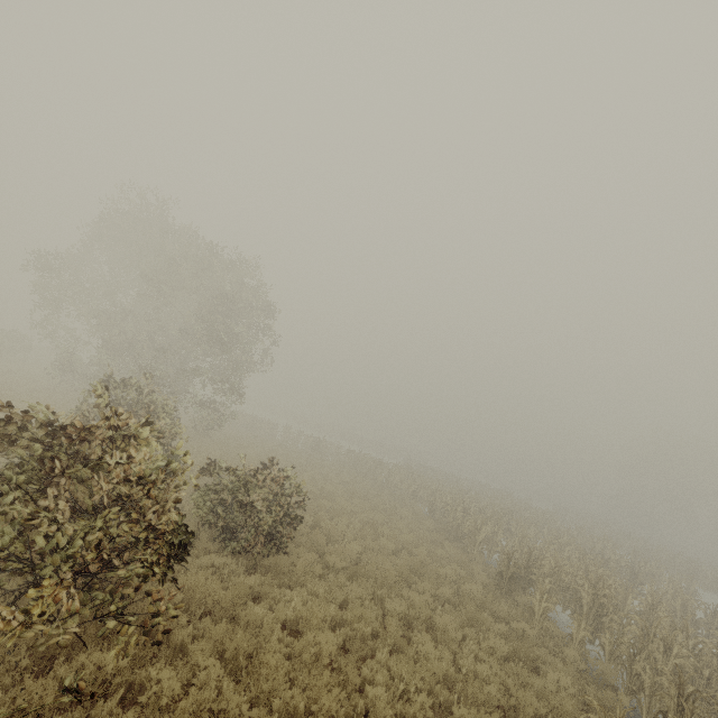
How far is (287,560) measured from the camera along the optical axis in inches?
360

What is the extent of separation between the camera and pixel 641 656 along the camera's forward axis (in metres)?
9.49

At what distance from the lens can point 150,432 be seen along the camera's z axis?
20.8ft

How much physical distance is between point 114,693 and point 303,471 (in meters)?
17.8

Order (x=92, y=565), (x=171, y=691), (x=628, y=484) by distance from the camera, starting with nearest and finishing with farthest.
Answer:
(x=171, y=691)
(x=92, y=565)
(x=628, y=484)

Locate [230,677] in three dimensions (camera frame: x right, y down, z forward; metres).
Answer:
(-2.06, 5.10, 5.76)

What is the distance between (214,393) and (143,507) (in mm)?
18101

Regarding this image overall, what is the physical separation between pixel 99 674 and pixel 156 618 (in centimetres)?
78

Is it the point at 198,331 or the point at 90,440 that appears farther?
the point at 198,331

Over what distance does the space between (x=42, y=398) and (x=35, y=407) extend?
17.5 metres

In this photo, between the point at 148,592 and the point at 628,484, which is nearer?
the point at 148,592

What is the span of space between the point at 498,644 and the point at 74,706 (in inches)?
322

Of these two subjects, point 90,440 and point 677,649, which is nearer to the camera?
point 90,440

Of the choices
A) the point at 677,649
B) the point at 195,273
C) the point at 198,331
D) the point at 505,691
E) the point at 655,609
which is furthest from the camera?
the point at 195,273

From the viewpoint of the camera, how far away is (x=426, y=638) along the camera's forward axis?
7.94 m

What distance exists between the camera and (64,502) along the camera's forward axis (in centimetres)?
472

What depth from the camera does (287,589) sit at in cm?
831

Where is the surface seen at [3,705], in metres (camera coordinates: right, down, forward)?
(-4.19, 4.08, 4.23)

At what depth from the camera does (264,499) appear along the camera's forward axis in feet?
32.0

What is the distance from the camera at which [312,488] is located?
61.4 ft

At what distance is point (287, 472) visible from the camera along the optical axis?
10.5m

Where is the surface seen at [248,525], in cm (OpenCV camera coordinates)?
(-281, 424, 914)
